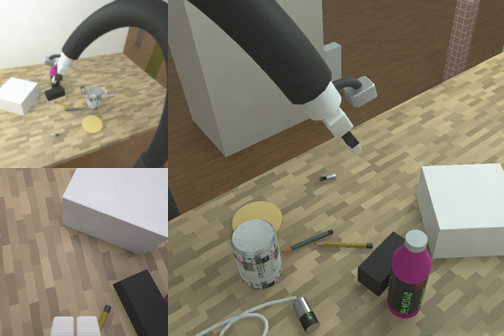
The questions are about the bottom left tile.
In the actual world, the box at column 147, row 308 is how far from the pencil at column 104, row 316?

approximately 6.7 centimetres

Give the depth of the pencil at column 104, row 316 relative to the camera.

approximately 26.7 centimetres

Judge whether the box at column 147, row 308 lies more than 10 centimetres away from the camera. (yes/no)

yes

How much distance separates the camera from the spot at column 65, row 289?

approximately 28.2 centimetres

